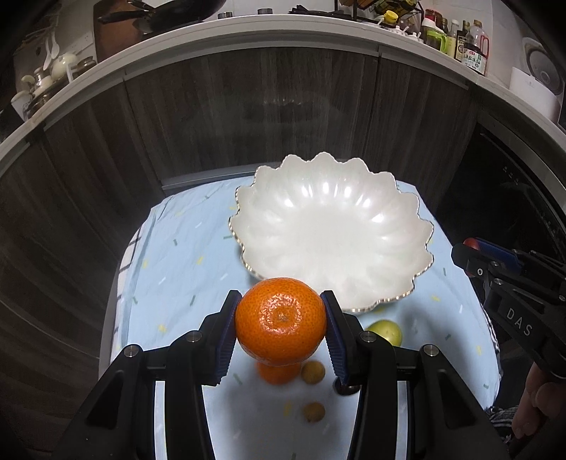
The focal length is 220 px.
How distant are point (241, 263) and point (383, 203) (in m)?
0.253

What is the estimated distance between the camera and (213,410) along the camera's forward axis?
0.180 metres

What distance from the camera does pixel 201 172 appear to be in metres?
0.544

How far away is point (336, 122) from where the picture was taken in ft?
1.576

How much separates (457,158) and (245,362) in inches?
33.74

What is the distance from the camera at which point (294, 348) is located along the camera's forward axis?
8.3 centimetres

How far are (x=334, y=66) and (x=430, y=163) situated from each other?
47.6cm

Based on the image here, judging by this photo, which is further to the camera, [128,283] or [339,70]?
[339,70]

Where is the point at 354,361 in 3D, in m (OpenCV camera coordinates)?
(0.025, 0.041, 0.062)

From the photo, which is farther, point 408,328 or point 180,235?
point 180,235

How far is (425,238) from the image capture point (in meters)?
0.258

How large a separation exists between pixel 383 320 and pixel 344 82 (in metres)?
0.492

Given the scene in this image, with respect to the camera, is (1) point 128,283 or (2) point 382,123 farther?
(2) point 382,123

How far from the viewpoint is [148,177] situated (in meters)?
0.515

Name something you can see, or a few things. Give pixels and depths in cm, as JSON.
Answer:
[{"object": "tangerine", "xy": [280, 331], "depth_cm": 8.5}]

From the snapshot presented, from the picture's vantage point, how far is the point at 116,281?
0.742 metres

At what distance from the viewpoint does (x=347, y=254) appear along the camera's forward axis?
30.8 centimetres

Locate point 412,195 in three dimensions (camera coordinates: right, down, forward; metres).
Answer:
(0.212, -0.072, 0.298)
